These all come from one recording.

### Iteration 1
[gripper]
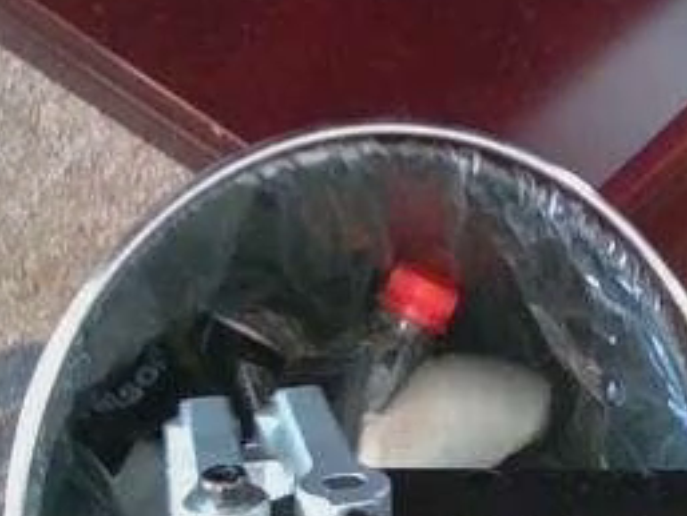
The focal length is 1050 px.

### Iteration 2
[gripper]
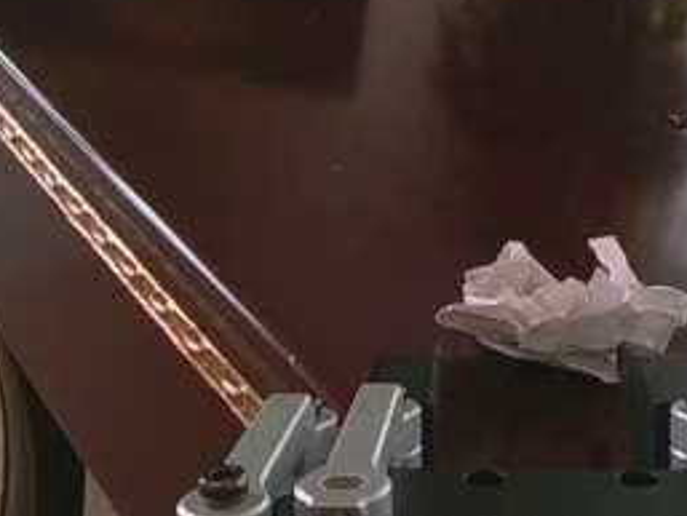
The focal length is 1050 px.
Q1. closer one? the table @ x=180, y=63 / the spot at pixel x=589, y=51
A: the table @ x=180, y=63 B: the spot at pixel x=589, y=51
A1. A

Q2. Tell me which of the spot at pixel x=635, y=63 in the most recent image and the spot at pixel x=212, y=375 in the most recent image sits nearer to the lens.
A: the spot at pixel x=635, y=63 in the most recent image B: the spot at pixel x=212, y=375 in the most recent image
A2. B

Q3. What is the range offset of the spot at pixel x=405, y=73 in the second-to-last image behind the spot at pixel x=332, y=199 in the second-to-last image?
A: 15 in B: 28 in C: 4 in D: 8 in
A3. D

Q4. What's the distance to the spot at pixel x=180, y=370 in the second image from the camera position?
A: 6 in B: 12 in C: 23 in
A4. B

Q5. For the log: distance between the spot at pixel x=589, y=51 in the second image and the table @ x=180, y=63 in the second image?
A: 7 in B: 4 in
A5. A

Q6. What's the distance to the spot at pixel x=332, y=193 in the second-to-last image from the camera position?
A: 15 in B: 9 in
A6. A

